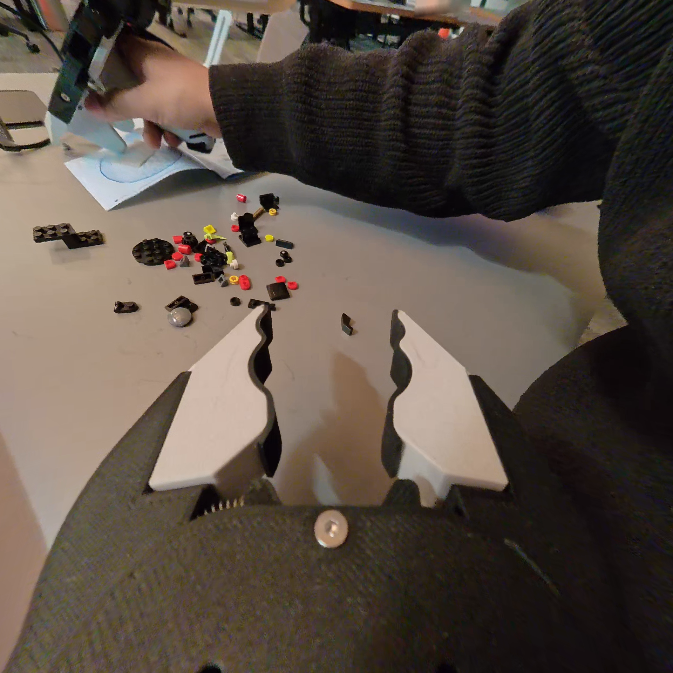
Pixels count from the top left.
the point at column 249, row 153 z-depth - 10.6 in
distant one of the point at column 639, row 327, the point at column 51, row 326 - the point at column 51, row 326
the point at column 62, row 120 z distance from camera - 10.1 in
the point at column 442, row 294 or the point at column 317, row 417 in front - the point at column 317, row 417
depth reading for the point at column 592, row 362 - 7.6 in
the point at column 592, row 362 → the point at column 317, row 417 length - 7.6 in
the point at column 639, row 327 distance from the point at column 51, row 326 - 13.6 in
